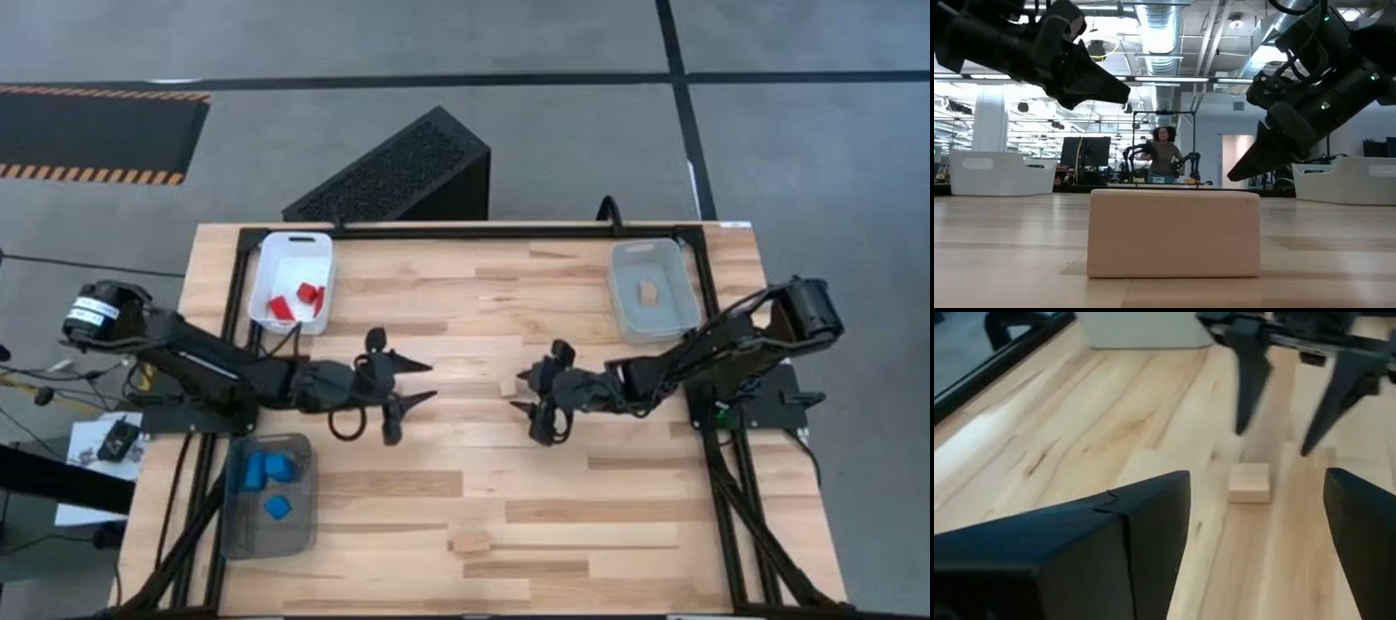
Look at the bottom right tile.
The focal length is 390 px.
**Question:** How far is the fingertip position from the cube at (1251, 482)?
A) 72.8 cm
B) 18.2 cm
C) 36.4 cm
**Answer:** B

